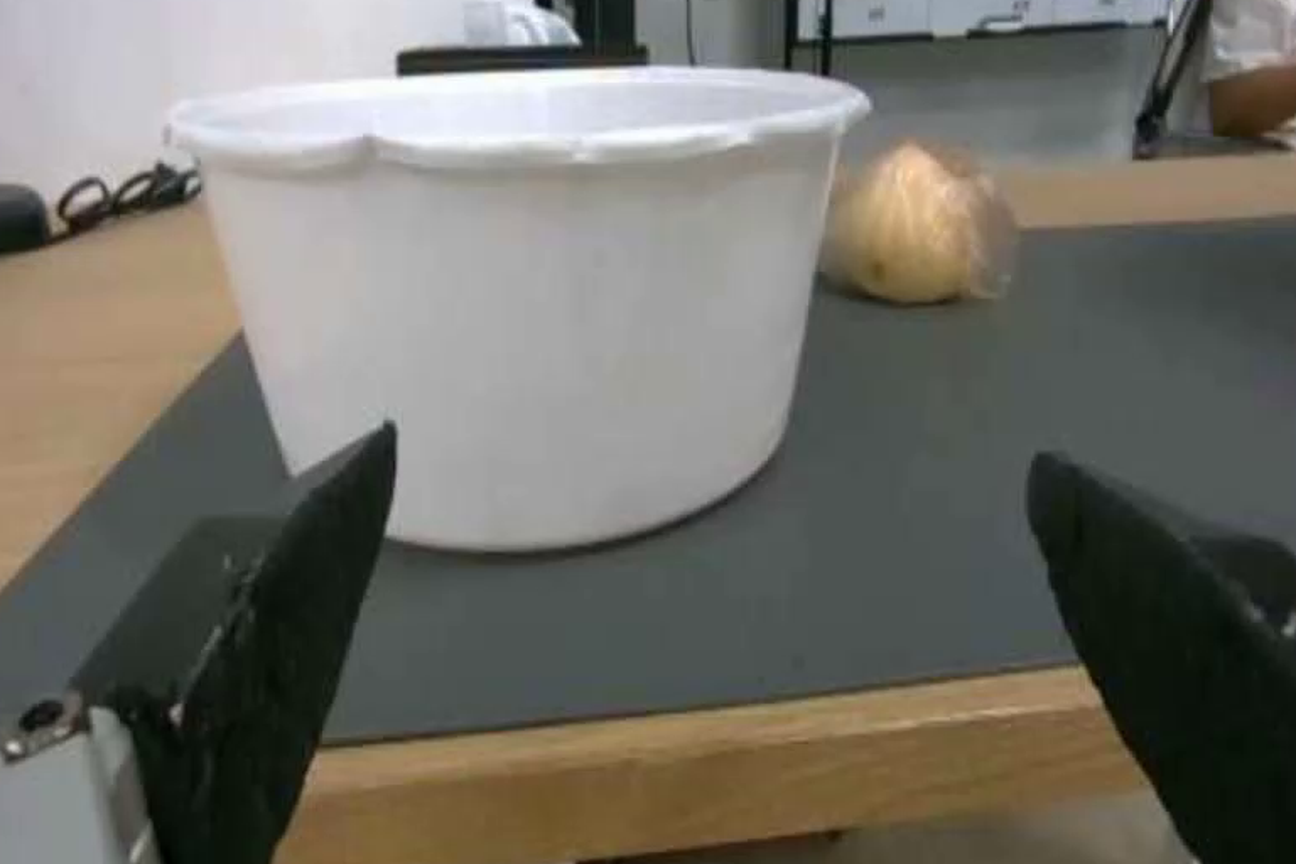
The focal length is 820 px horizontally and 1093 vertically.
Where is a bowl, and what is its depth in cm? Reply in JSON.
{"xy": [512, 287], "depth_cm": 21.2}
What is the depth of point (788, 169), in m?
0.238
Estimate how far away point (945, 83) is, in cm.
305.2
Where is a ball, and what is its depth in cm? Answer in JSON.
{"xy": [917, 220], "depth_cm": 42.4}
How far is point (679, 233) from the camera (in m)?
0.220
